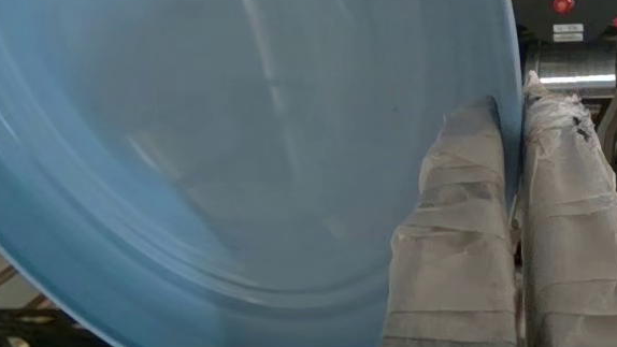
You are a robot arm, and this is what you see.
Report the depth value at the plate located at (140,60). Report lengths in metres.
It's roughly 0.230 m from the lens.
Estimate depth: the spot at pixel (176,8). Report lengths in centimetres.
The camera is 22.1 cm from the spot at pixel (176,8).
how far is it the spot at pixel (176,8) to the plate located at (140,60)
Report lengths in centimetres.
2.1 cm or so.
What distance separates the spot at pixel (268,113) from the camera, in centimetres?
22.1 cm or so.
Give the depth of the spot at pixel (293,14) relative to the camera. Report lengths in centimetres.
I'd say 20.1 cm.
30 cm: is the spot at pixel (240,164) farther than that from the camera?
Nope
